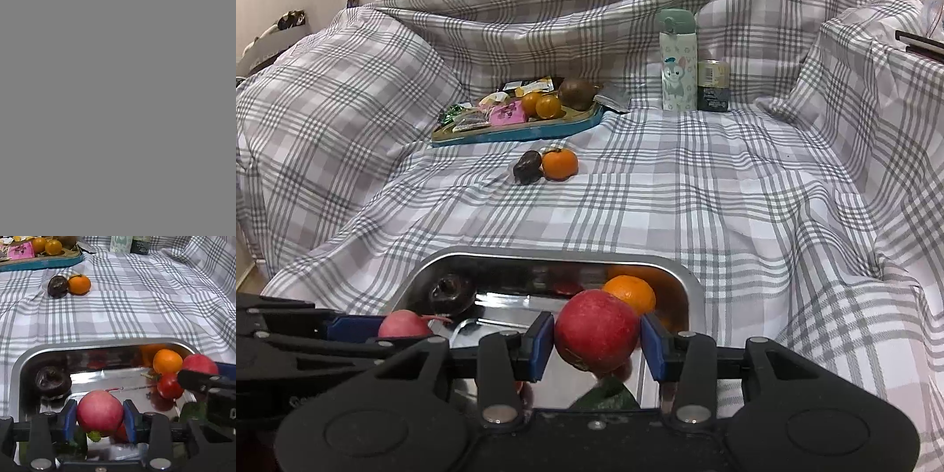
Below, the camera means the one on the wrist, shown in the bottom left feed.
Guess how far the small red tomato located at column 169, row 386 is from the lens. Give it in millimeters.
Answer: 235 millimeters
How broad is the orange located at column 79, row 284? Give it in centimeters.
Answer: 4.2 centimeters
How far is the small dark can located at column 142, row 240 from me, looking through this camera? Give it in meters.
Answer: 0.518 meters
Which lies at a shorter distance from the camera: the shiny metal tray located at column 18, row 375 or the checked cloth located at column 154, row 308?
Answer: the shiny metal tray
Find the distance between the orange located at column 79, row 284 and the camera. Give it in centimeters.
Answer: 33.8 centimeters
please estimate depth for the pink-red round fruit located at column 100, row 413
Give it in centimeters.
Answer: 13.1 centimeters
